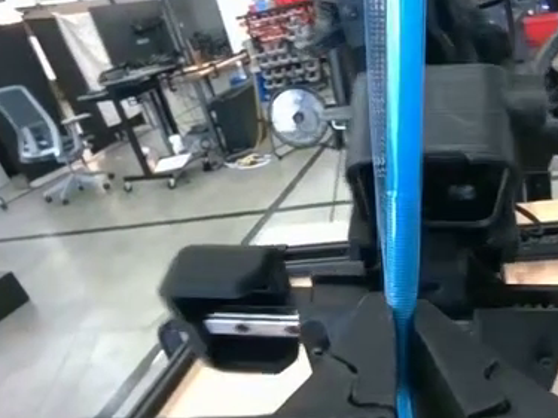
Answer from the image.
depth from camera for pixel x=151, y=339
Answer in m.

roughly 2.36 m

How much extra distance from the camera does pixel x=270, y=150 have compared with pixel x=451, y=278? Answer in m.

roughly 4.46 m

Looking from the camera, how much further away is pixel x=112, y=49 than pixel x=212, y=214? Answer in m.

roughly 1.04 m

How far is pixel x=451, y=278 to pixel x=270, y=150? Answer in m.

roughly 4.49 m

Could you estimate how far pixel x=438, y=357 is from the camera? Answer in m.

roughly 0.07 m

